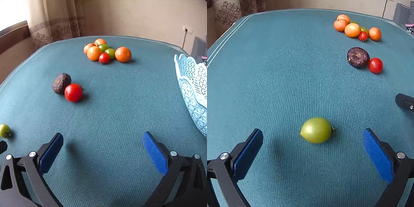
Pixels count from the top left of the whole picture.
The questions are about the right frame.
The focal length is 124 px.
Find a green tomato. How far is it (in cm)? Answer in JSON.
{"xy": [316, 130], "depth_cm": 11.5}
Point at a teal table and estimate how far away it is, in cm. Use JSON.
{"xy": [272, 84], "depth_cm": 17.3}
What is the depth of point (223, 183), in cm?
3.9
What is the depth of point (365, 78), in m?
0.195
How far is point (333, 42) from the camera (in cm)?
26.1
